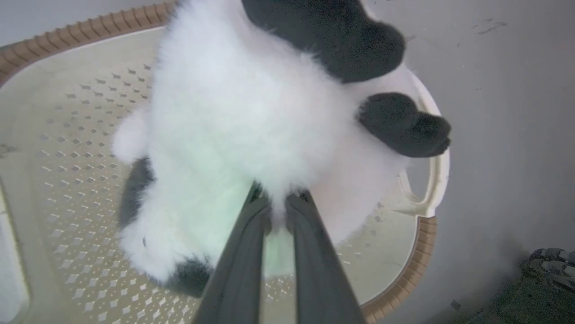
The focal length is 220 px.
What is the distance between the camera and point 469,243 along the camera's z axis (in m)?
0.34

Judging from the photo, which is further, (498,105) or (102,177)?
(498,105)

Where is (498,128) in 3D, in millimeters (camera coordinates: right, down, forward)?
(363, -47, 355)

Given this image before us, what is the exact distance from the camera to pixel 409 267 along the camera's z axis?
0.16m

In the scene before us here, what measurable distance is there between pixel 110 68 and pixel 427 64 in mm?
408

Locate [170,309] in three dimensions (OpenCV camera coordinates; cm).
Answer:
(-10.3, 13.8, 19.2)

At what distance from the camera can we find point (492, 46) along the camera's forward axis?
14.12 inches

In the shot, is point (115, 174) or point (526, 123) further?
point (526, 123)

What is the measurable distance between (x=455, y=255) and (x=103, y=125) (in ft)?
1.68

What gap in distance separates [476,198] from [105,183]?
0.52m

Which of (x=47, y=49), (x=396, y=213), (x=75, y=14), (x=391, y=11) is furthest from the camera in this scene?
(x=391, y=11)

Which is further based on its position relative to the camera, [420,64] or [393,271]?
[420,64]

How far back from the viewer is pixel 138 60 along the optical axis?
0.16m

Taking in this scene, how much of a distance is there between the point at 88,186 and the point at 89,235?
47 mm

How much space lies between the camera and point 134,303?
18.6 centimetres

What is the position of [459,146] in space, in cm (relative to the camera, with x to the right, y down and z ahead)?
(28.3, -1.7, 34.5)

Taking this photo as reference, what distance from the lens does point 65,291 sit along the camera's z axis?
0.519 ft

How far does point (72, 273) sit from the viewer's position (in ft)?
0.55

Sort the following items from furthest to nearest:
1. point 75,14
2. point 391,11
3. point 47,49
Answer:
point 391,11 > point 75,14 > point 47,49

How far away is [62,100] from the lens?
165mm

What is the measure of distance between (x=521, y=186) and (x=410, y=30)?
1.079 ft

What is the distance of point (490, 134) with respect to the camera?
0.35 m

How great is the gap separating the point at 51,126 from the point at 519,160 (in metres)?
0.63
